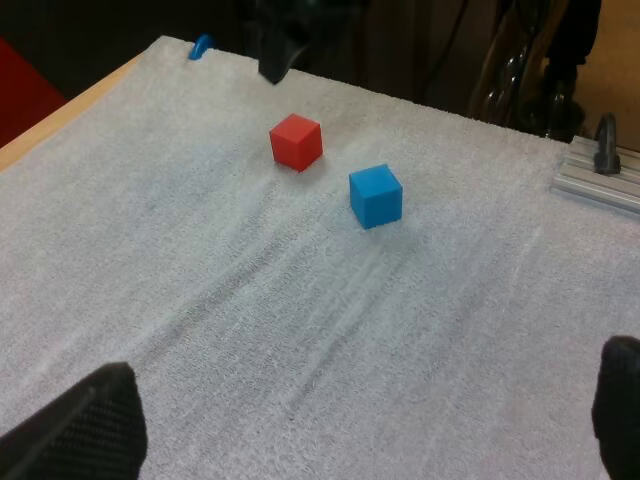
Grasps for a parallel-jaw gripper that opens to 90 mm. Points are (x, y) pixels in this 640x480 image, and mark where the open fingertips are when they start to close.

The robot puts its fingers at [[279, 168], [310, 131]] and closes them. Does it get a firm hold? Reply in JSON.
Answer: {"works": true}

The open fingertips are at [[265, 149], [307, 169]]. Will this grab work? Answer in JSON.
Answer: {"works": true}

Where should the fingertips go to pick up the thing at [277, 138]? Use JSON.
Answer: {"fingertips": [[262, 159], [330, 138]]}

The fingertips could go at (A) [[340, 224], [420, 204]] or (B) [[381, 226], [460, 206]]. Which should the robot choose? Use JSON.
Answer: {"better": "A", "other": "slips"}

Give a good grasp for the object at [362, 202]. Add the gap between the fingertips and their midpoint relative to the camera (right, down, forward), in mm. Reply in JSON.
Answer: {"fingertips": [[350, 223], [410, 204]], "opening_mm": 64, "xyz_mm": [47, -36, 589]}

